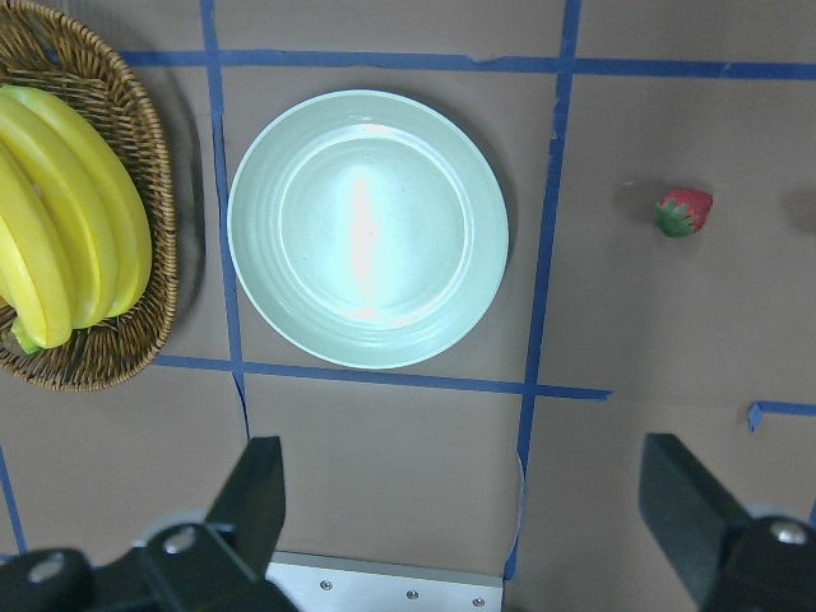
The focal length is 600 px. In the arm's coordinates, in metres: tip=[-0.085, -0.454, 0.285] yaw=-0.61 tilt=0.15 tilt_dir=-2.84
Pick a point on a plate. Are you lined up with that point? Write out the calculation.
Plate: pixel (366, 217)
Going straight down, the gripper lands at: (479, 234)
Gap right in the image ≈ -0.081 m
Gap up in the image ≈ 0.011 m
Image right, in the arm's axes = (cos(yaw), sin(yaw)) = (cos(-0.61), sin(-0.61)) = (0.820, -0.573)
Image up, in the arm's axes = (-sin(yaw), cos(yaw)) = (0.573, 0.820)
Move = gap right × image right + gap up × image up = -0.081 × (0.820, -0.573) + 0.011 × (0.573, 0.820) = (-0.060, 0.055) m
Goal = tip + move = (-0.085, -0.454) + (-0.060, 0.055) = (-0.145, -0.399) m
Length of the move = √((-0.060)² + 0.055²) = 0.081 m
Lined up (within 0.02 m)? 0.081 ≥ 0.02, so no
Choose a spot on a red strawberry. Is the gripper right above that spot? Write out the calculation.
Red strawberry: pixel (684, 209)
Going straight down, the gripper lands at: (479, 234)
Gap right in the image ≈ 0.131 m
Gap up in the image ≈ 0.019 m
Image right, in the arm's axes = (cos(yaw), sin(yaw)) = (cos(-0.61), sin(-0.61)) = (0.820, -0.573)
Image up, in the arm's axes = (-sin(yaw), cos(yaw)) = (0.573, 0.820)
Move = gap right × image right + gap up × image up = 0.131 × (0.820, -0.573) + 0.019 × (0.573, 0.820) = (0.118, -0.059) m
Goal = tip + move = (-0.085, -0.454) + (0.118, -0.059) = (0.033, -0.513) m
Length of the move = √(0.118² + (-0.059)²) = 0.132 m
Lined up (within 0.02 m)? 0.132 ≥ 0.02, so no
